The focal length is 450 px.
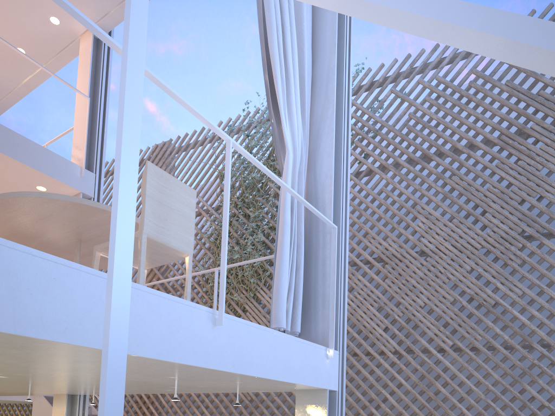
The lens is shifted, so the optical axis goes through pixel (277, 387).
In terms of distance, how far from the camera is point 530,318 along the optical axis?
3.08 metres

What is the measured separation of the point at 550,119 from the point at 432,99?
4.74 feet

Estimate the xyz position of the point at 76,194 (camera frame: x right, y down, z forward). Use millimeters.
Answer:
(-1330, -1276, 2954)

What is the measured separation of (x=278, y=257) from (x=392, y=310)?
2.06m

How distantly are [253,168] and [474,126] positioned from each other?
193cm

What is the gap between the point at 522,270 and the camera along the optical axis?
3084 mm

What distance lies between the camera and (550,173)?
3.11 metres

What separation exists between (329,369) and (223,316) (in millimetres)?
675

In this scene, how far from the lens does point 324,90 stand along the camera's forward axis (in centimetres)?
190

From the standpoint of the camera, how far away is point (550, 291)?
9.81 feet

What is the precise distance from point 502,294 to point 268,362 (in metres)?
3.58

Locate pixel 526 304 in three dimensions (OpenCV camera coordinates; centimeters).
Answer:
(170, -57, 306)

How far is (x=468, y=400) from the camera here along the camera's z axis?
3.17 metres

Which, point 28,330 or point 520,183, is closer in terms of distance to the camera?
point 28,330

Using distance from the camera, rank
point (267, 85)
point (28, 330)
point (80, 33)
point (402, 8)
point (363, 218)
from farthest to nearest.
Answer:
point (363, 218), point (80, 33), point (267, 85), point (28, 330), point (402, 8)

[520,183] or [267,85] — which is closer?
[267,85]

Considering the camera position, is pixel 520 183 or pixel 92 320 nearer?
pixel 92 320

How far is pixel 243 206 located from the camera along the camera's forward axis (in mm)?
4255

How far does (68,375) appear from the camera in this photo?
1563 millimetres

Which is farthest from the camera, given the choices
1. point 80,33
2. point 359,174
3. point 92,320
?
point 359,174

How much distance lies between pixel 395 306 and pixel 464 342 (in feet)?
3.97

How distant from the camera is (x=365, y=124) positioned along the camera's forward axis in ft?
12.3

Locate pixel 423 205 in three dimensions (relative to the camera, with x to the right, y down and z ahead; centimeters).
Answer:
(113, -141, 345)
